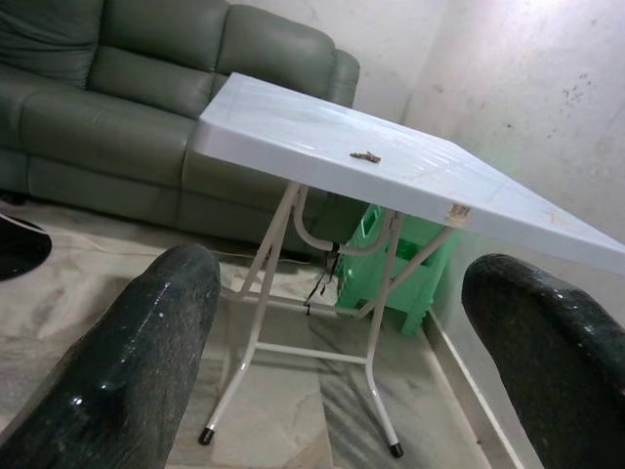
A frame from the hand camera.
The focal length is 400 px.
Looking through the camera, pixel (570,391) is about 6.6 cm away.
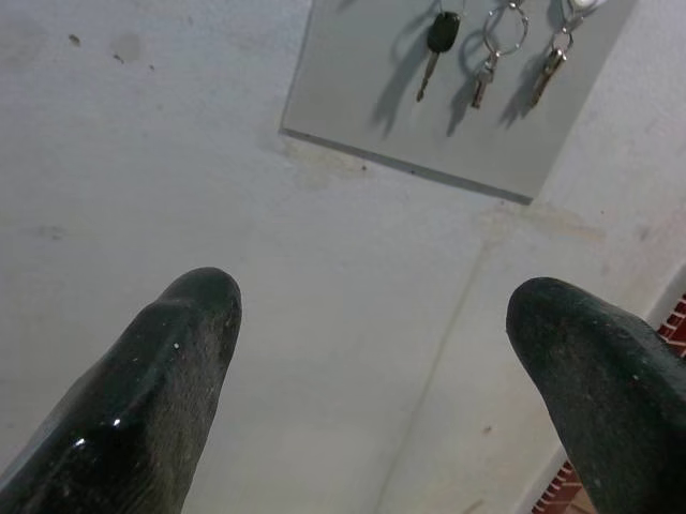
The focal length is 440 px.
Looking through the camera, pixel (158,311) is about 7.5 cm away.
